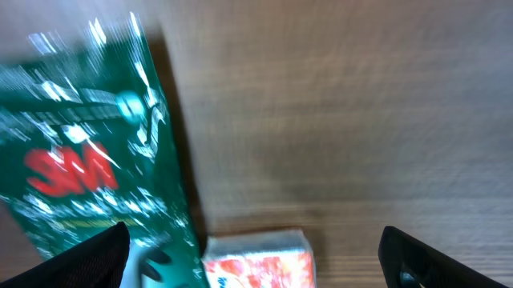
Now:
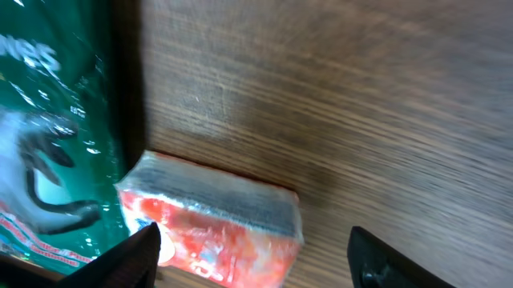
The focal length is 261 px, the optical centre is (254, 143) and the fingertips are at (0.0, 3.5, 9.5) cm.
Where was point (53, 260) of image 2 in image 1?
out of view
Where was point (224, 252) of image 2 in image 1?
[274, 277]
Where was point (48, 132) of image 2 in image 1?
[155, 246]
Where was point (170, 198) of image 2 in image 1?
[234, 255]
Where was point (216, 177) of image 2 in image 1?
[253, 236]
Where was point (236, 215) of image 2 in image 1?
[271, 249]
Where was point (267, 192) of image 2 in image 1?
[283, 233]
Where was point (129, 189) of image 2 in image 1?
[210, 258]
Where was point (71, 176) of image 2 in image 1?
[170, 270]
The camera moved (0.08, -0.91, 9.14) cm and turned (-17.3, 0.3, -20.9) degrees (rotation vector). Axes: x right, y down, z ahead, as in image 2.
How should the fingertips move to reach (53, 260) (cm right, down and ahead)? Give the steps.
Same point in image 1: out of view, so can't triangulate
Depth by eye ≈ 16.9 cm
Right of the camera ≈ -13.2 cm
Down from the camera ≈ 7.7 cm
Offset = (right, down, depth) - fingertips = (-13.2, 7.7, 16.9) - (0.0, 3.5, 9.5) = (-13.2, 4.2, 7.4) cm
Would closing now pinch that exact spot? no
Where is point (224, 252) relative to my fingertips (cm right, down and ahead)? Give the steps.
Same point in image 1: (274, 277)
Lens distortion: small
With the camera's turn undone = (274, 277) rotated by (17.3, -0.3, 20.9) degrees = (240, 188)
Disparity in y = 188 - 252 = -64 px
Pixels from centre = 188 - 143 = 45 px
Depth = (focal length * move down - pixels from centre * move ahead) / disparity = (261 * (-0.91) - 45 * 9.14) / (-64) = (-237.51 - 411.3) / (-64) = -648.81 / (-64) = 10.1 cm
Right of the camera = (x - centre x) * depth / focal length = (224 - 254) * 10.1 / 261 = -1.2 cm
Down from the camera = (y - centre y) * depth / focal length = (252 - 143) * 10.1 / 261 = 4.2 cm
Offset = (right, down, depth) - fingertips = (-1.2, 4.2, 10.1) - (0.0, 3.5, 9.5) = (-1.2, 0.7, 0.6) cm
Would closing now pinch that exact spot? yes
